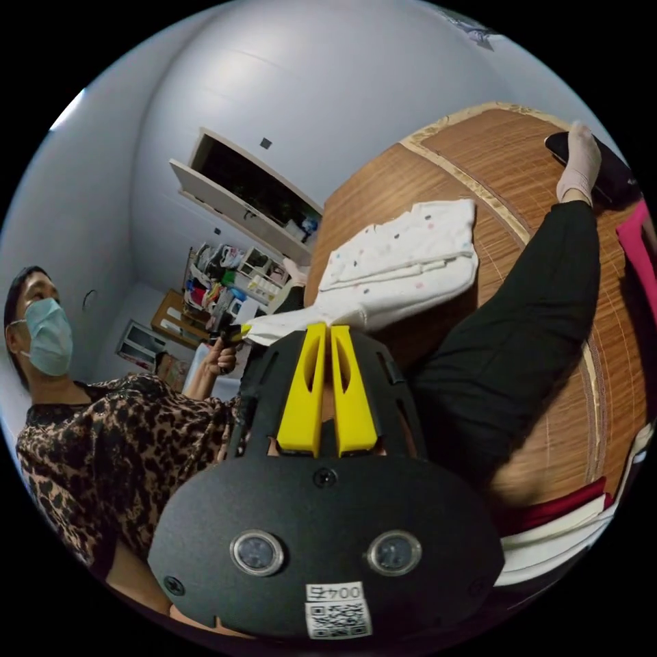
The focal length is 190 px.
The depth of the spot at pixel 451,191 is forty-three centimetres.
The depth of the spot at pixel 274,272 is two hundred eighty centimetres.
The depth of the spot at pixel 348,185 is one hundred seventeen centimetres.
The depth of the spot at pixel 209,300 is two hundred fifty-six centimetres.
